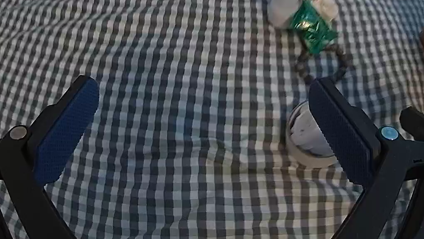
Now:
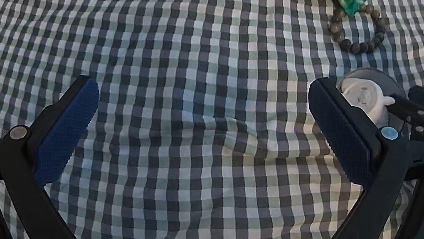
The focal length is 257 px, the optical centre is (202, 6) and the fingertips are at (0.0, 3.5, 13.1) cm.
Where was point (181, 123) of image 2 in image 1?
[174, 141]
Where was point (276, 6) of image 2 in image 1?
[251, 50]
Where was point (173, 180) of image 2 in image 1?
[169, 184]
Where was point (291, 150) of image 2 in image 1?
[258, 163]
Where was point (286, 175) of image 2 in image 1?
[255, 181]
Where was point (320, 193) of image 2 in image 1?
[284, 196]
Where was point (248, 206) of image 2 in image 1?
[226, 204]
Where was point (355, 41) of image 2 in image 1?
[318, 76]
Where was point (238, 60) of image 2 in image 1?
[219, 94]
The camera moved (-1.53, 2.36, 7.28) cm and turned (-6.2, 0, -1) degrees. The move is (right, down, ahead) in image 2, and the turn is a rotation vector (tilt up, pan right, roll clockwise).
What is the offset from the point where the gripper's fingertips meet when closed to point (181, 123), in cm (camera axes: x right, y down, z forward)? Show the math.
In image 1: (174, 141)
Lens distortion: too large to triangulate
Depth by eye: about 20.0 cm
Right of the camera: about -1.8 cm
Down from the camera: about 9.9 cm
Offset = (right, down, depth) - fingertips = (-1.8, 9.9, 20.0) - (0.0, 3.5, 13.1) = (-1.8, 6.4, 6.9) cm
Between the fingers? no
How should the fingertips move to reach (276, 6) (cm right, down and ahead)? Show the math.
In image 1: (251, 50)
Lens distortion: small
Corrected for the turn = (251, 50) rotated by (6.2, 0, 1) degrees = (250, 23)
Shift in x = 250 - 276 = -26 px
Pixels from centre = 250 - 202 = 48 px
Depth = (focal length * move right - pixels from centre * move ahead) / shift = (257 * (-1.53) - 48 * 7.28) / (-26) = (-393.21 - 349.44) / (-26) = -742.65 / (-26) = 28.6 cm
Right of the camera: about 8.4 cm
Down from the camera: about 0.0 cm
Offset = (right, down, depth) - fingertips = (8.4, 0.0, 28.6) - (0.0, 3.5, 13.1) = (8.4, -3.5, 15.5) cm
Between the fingers? no
